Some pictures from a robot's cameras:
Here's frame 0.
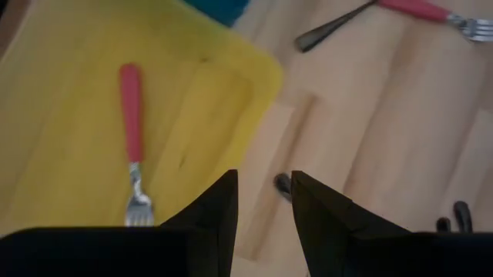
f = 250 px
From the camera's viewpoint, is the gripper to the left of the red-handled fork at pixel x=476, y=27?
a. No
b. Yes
b
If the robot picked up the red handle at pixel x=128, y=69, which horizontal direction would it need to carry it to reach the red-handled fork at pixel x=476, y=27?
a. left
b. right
b
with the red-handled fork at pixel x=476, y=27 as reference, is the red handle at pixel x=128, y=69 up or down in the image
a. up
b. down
b
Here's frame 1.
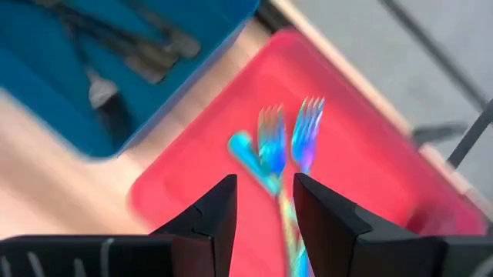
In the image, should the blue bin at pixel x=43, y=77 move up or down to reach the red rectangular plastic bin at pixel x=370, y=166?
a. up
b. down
b
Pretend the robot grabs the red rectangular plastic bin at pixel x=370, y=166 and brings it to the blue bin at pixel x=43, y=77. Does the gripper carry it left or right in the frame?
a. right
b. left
b
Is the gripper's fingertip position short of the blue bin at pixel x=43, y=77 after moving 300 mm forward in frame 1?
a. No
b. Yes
a
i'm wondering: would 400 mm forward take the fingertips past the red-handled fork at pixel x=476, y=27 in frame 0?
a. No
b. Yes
b
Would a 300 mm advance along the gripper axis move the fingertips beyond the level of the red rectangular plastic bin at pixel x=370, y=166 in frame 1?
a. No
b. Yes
b
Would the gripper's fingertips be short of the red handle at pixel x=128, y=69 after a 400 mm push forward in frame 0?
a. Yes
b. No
b
